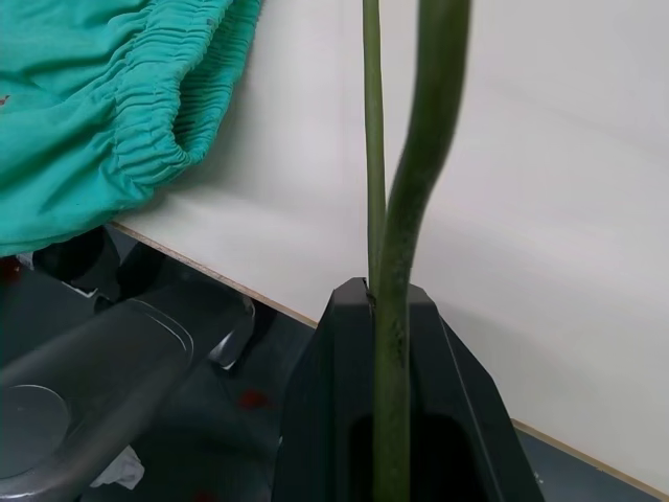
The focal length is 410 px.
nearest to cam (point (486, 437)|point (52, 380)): point (486, 437)
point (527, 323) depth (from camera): 15.2 centimetres
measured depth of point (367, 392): 6.1 centimetres
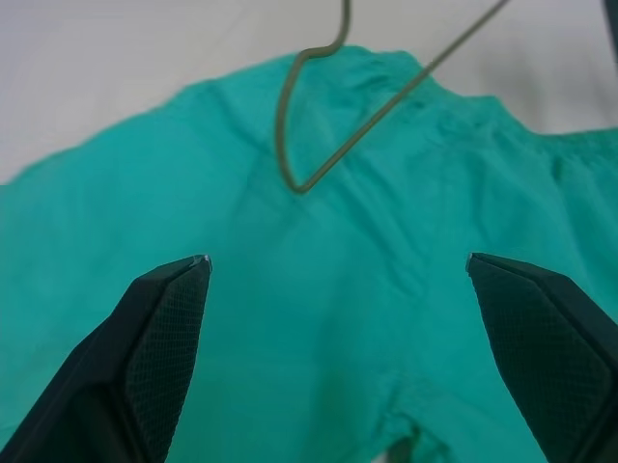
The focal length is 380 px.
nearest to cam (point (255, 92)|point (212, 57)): point (255, 92)
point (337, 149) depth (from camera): 25.2 centimetres
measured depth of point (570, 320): 6.6 centimetres
